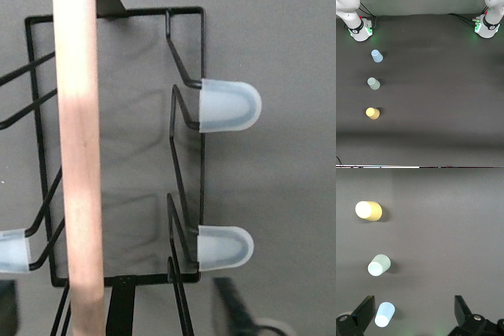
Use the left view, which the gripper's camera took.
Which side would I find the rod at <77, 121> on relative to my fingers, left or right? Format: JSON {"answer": "left"}
